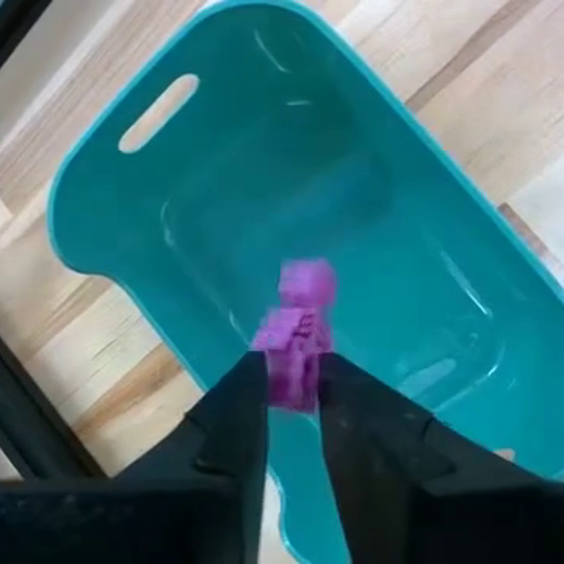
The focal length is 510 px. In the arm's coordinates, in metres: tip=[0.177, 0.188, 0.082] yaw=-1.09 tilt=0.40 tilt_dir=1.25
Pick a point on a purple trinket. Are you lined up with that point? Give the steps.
Purple trinket: pixel (293, 332)
Going straight down, the gripper lands at: (294, 375)
Error right in the image ≈ 0.001 m
Error up in the image ≈ 0.010 m
Image right, in the arm's axes = (cos(yaw), sin(yaw)) = (cos(-1.09), sin(-1.09)) = (0.462, -0.887)
Image up, in the arm's axes = (-sin(yaw), cos(yaw)) = (0.887, 0.462)
Move = error right · image right + error up · image up = 0.001 · (0.462, -0.887) + 0.010 · (0.887, 0.462) = (0.009, 0.004) m
New position = tip + move = (0.177, 0.188) + (0.009, 0.004) = (0.186, 0.192) m
Distance to move = √(0.009² + 0.004²) = 0.010 m
Lined up (within 0.02 m)? 0.010 < 0.02, so yes
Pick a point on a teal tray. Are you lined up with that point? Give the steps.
Teal tray: pixel (210, 173)
Going straight down, the gripper lands at: (294, 375)
Error right in the image ≈ -0.050 m
Error up in the image ≈ 0.058 m
Image right, in the arm's axes = (cos(yaw), sin(yaw)) = (cos(-1.09), sin(-1.09)) = (0.462, -0.887)
Image up, in the arm's axes = (-sin(yaw), cos(yaw)) = (0.887, 0.462)
Move = error right · image right + error up · image up = -0.050 · (0.462, -0.887) + 0.058 · (0.887, 0.462) = (0.028, 0.071) m
New position = tip + move = (0.177, 0.188) + (0.028, 0.071) = (0.205, 0.259) m
Distance to move = √(0.028² + 0.071²) = 0.076 m
Lined up (within 0.02 m)? 0.076 ≥ 0.02, so no
